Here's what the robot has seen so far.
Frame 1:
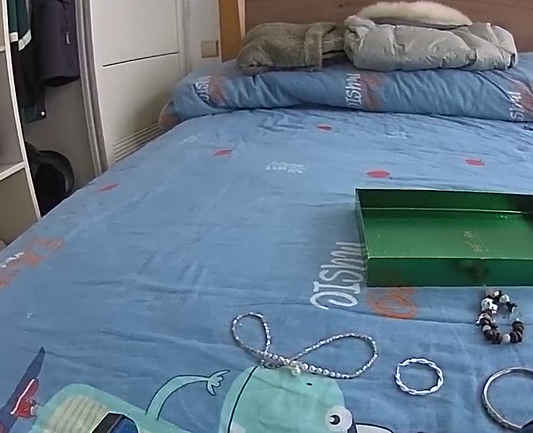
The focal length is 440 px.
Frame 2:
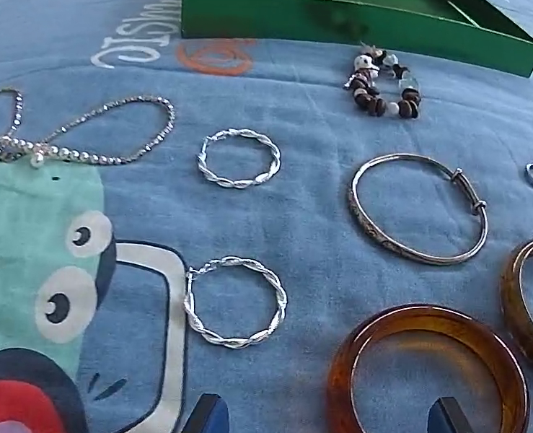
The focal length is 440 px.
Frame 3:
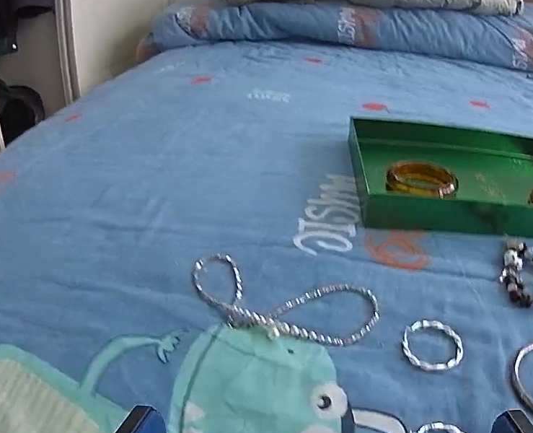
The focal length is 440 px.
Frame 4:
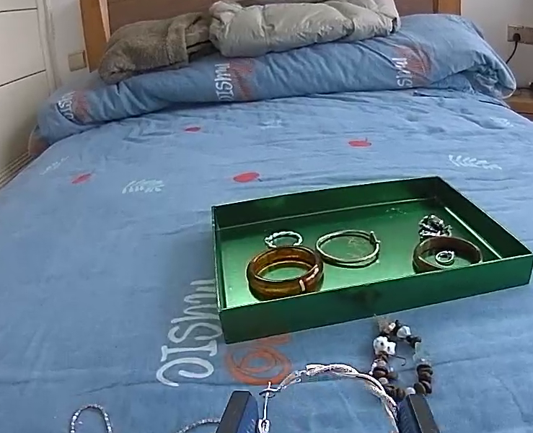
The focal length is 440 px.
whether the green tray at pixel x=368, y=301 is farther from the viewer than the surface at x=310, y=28 No
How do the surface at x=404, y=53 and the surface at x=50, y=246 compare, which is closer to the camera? surface at x=50, y=246
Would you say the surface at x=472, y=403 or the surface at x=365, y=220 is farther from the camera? surface at x=365, y=220
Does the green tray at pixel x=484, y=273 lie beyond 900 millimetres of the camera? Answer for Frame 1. No
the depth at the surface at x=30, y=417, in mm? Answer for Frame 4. 310
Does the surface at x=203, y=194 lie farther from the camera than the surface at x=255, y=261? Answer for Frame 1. Yes
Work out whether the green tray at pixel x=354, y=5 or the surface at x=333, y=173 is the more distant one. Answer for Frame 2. green tray at pixel x=354, y=5
